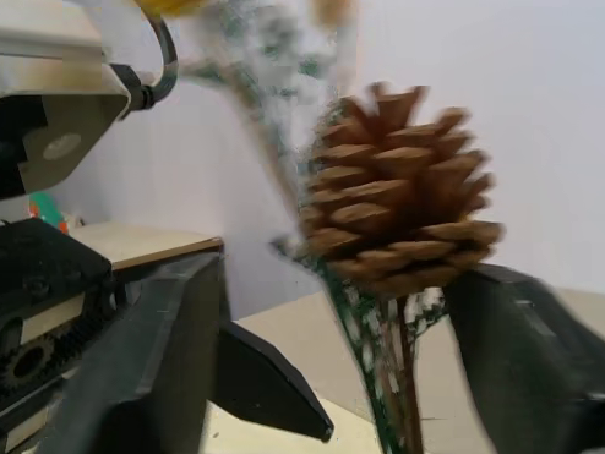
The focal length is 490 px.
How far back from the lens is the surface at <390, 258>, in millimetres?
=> Maybe 86 mm.
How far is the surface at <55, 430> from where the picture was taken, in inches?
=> 2.5 in or so.
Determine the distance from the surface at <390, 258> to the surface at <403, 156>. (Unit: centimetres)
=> That's roughly 1.9 cm.
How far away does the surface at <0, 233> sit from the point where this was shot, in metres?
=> Roughly 0.125 m from the viewpoint.
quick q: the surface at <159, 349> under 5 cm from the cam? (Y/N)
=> N.
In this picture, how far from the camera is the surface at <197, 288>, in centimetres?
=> Approximately 9.7 cm.
